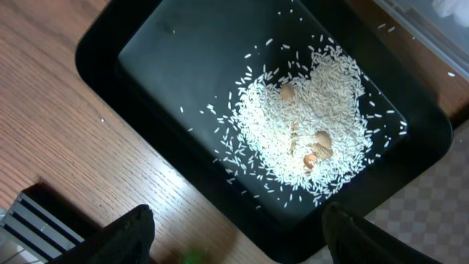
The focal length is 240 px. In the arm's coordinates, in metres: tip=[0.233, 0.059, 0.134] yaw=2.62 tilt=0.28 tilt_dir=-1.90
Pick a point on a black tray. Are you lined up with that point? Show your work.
Black tray: at (157, 70)
Going straight down, the gripper lands at: (243, 140)
Gap right in the image ≈ -0.085 m
Gap up in the image ≈ 0.067 m
Image right, in the arm's axes = (cos(yaw), sin(yaw)) = (cos(2.62), sin(2.62)) = (-0.867, 0.498)
Image up, in the arm's axes = (-sin(yaw), cos(yaw)) = (-0.498, -0.867)
Move = gap right × image right + gap up × image up = -0.085 × (-0.867, 0.498) + 0.067 × (-0.498, -0.867) = (0.040, -0.100) m
Target = tip + move = (0.233, 0.059) + (0.040, -0.100) = (0.273, -0.041) m
Distance to move = √(0.040² + (-0.100)²) = 0.108 m
Lined up (within 0.02 m)? 0.108 ≥ 0.02, so no
